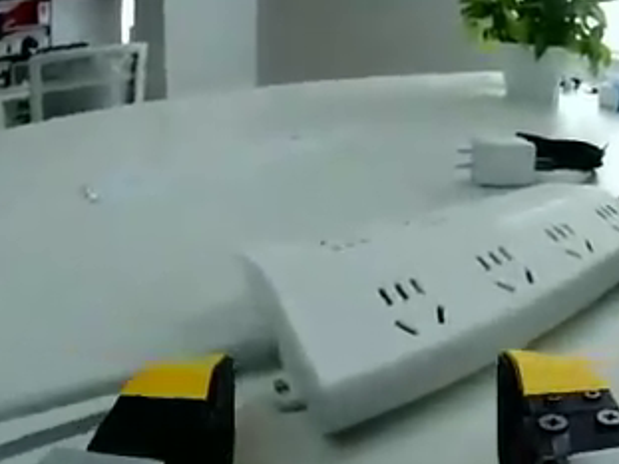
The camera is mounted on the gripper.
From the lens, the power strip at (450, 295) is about 14.5 cm away.
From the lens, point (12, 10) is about 355.4 cm away.
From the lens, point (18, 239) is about 24.2 cm away.
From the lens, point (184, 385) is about 9.3 cm away.
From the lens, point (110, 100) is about 138.8 cm away.
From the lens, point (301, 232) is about 25.7 cm away.
